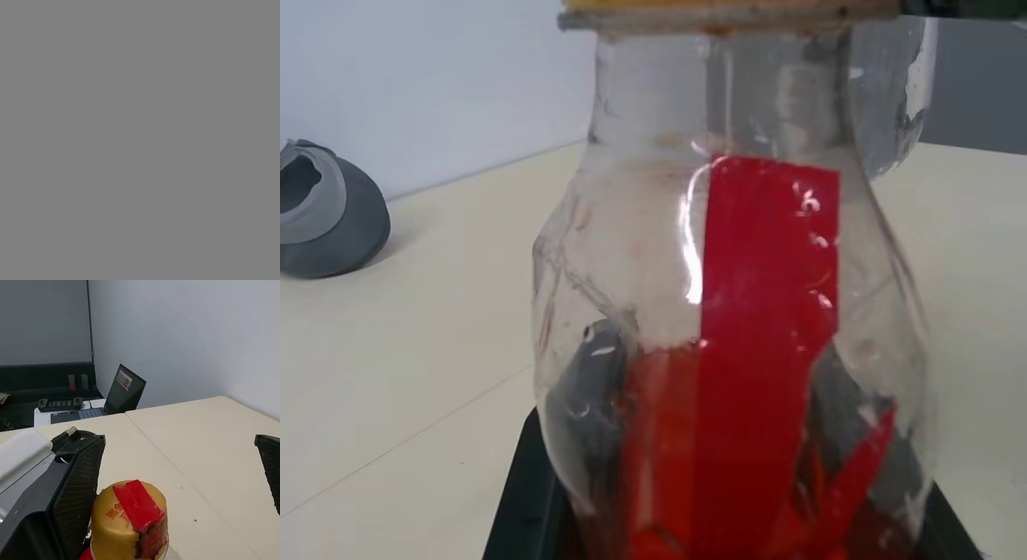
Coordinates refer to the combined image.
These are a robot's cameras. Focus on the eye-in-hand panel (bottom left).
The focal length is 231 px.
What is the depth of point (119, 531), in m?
0.075
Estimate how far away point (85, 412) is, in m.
1.043
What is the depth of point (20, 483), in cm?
10.5
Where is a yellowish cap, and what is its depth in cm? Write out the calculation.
Position in the image: (127, 518)
Endpoints: (91, 519), (167, 519)
Apparent size = 167 - 91 = 76 px
Real size ≈ 2.8 cm
Distance = focal length · real size / apparent size = 231 · 2.8 / 76 = 8.5 cm
